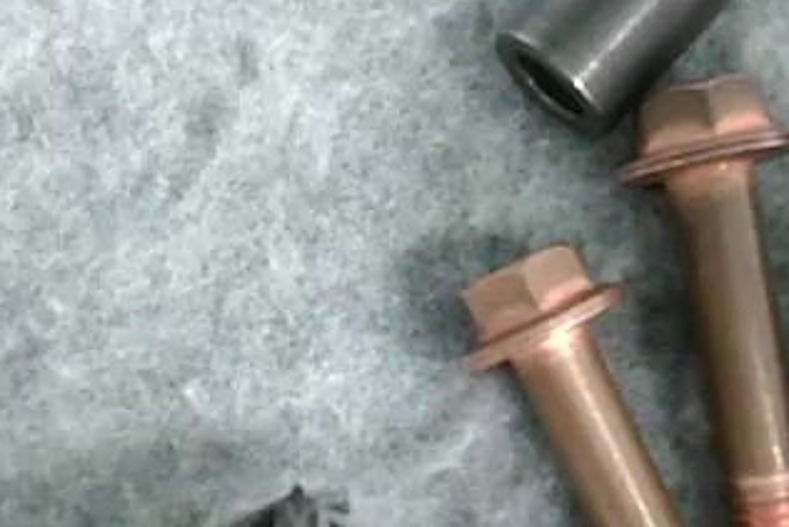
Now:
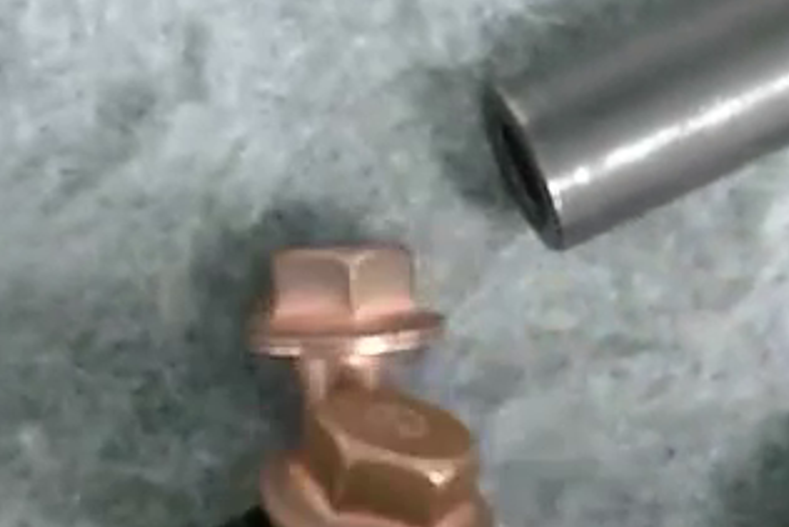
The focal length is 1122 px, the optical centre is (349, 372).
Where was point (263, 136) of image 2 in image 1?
[315, 104]
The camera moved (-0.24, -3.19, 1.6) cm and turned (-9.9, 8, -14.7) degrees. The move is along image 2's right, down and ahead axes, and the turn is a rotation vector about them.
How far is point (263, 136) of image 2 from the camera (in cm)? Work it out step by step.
In image 1: (315, 104)
Lens distortion: small
Corrected for the turn = (315, 104) rotated by (9.9, -8, 14.7) degrees = (252, -135)
Shift in y = -135 − 136 = -271 px
Pixels from centre = -135 − 372 = -507 px
Depth = (focal length × move down − pixels from centre × move ahead) / shift = (1122 × (-3.19) − (-507) × 1.6) / (-271) = (-3579.18 − (-811.2)) / (-271) = -2767.98 / (-271) = 10.2 cm
